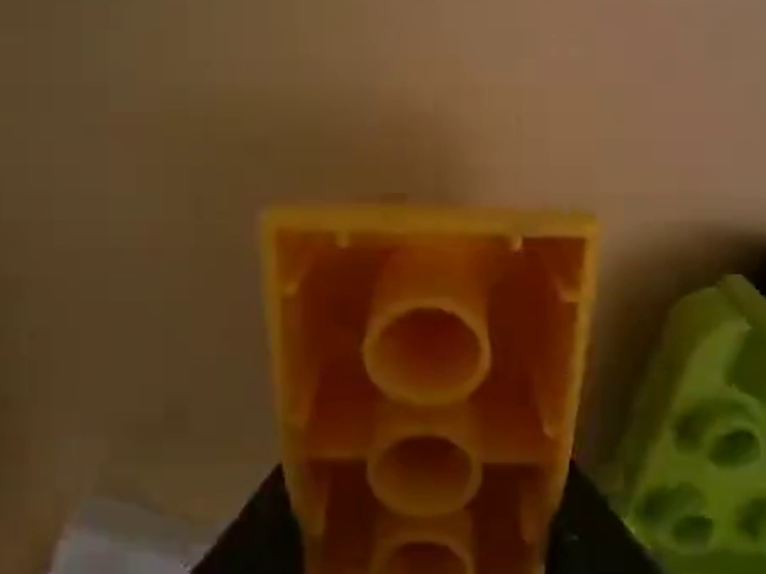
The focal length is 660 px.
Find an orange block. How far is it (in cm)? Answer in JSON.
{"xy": [427, 327], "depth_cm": 7.4}
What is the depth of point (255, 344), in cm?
11.3
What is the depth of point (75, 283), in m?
0.108
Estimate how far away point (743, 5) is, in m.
0.090
